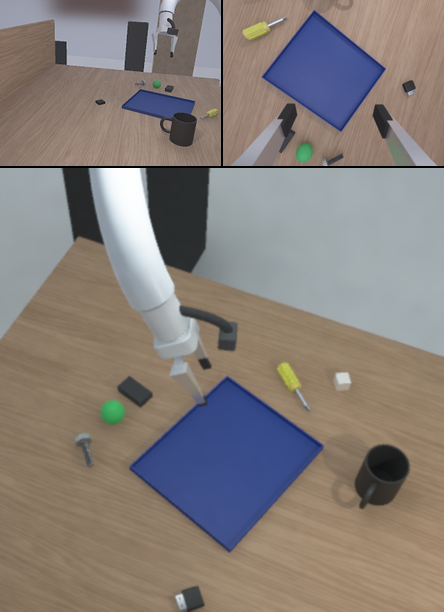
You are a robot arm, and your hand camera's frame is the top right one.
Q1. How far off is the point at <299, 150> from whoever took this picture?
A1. 261 millimetres.

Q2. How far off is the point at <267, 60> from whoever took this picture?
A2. 280 millimetres.

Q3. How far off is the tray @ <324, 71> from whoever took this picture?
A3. 296 millimetres.

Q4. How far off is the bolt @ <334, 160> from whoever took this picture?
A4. 288 millimetres.

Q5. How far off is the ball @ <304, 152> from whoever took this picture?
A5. 258 millimetres.

